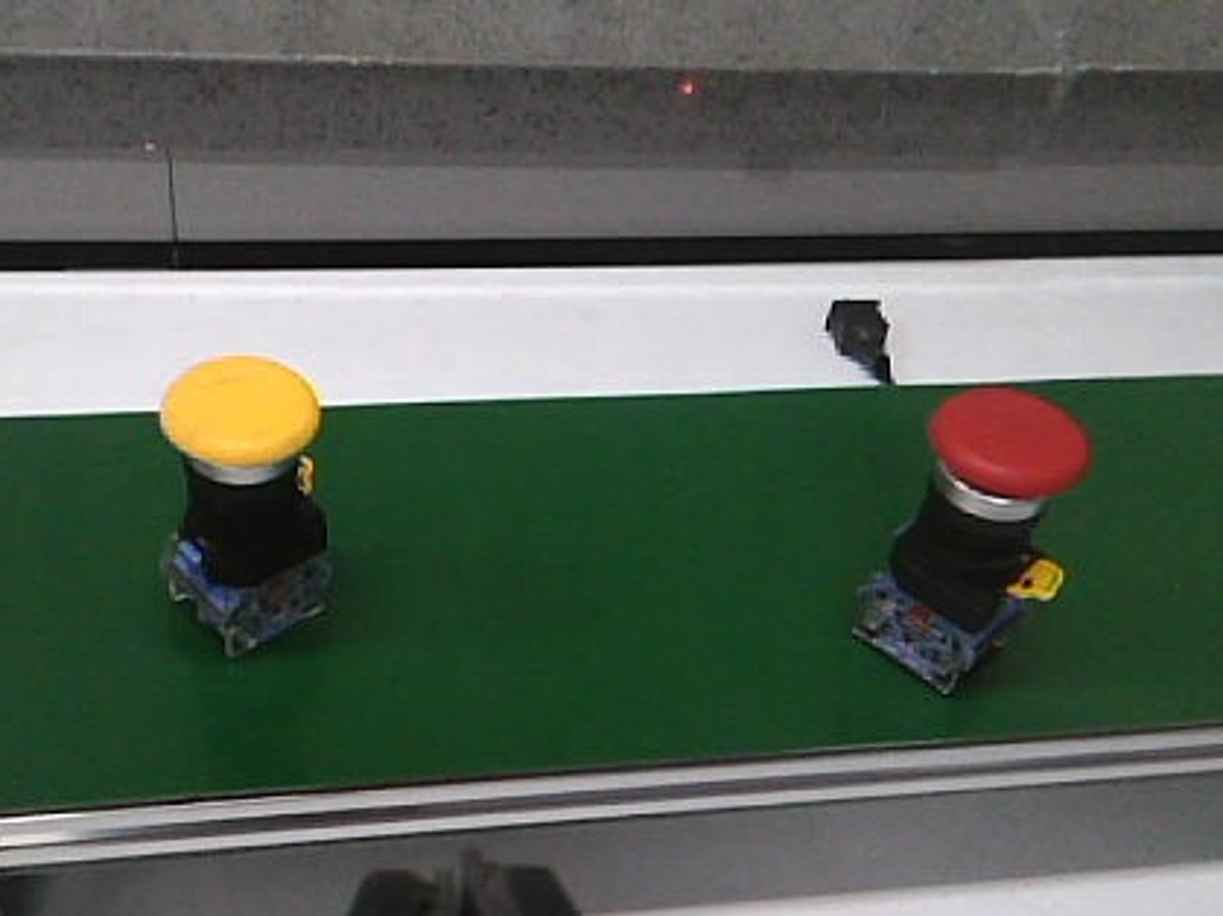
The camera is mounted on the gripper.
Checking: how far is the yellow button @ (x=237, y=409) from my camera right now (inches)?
13.4 inches, roughly.
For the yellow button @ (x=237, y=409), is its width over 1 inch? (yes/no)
yes
